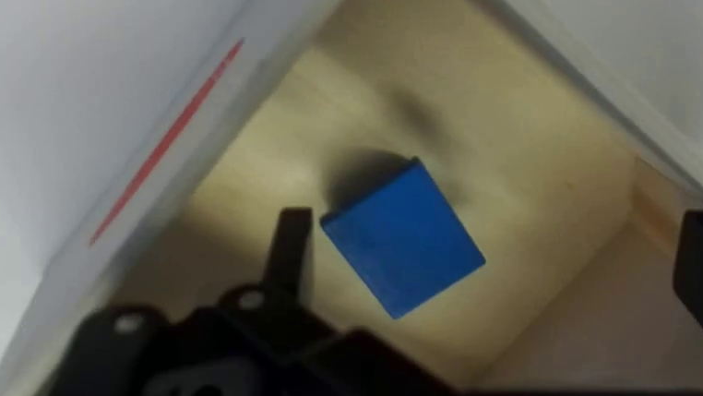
The blue block at 406,240 lies at roughly 178 millimeters from the camera.
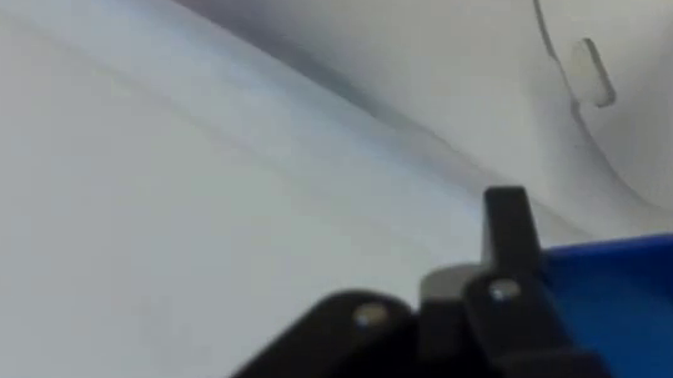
The blue block at 627,326 lies at roughly 166 millimeters from the camera.
